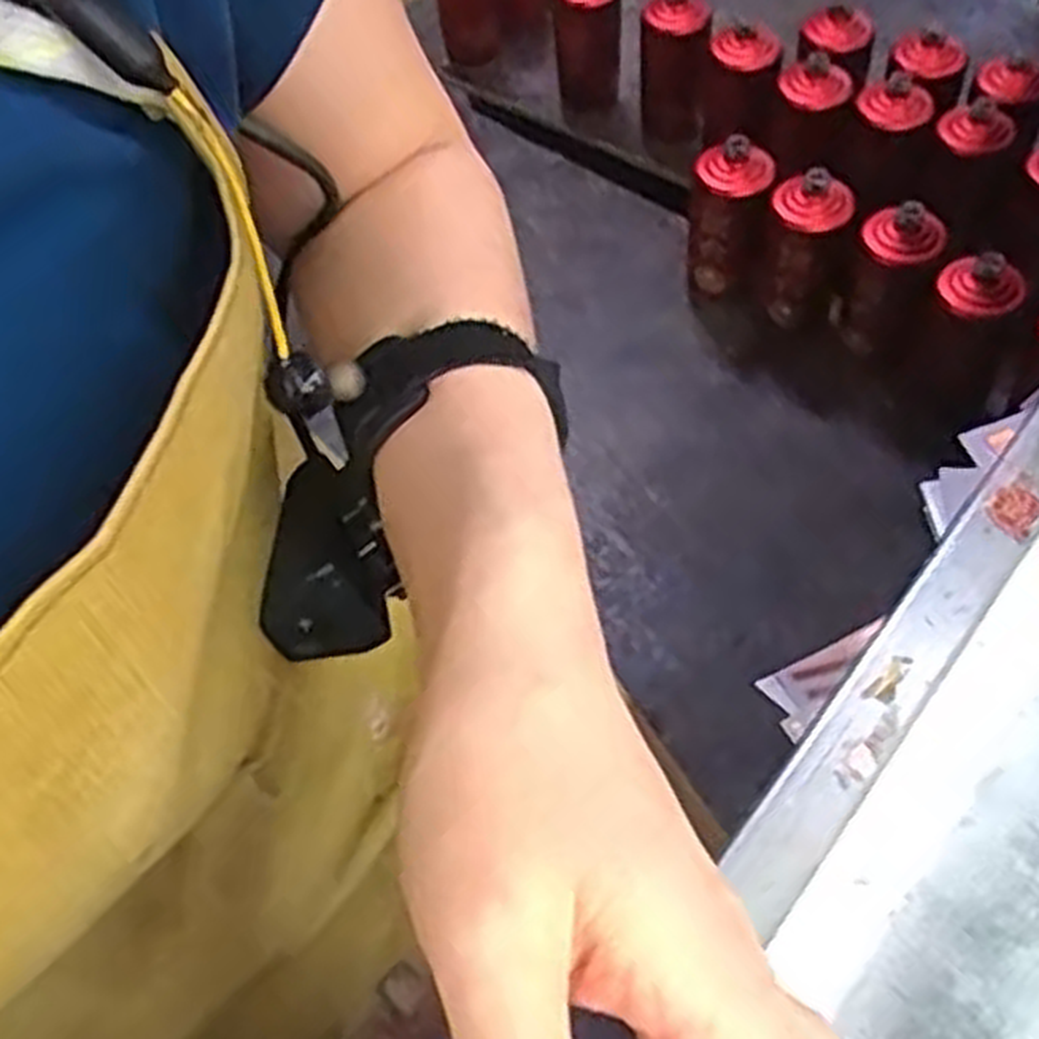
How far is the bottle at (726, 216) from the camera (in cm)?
114.9
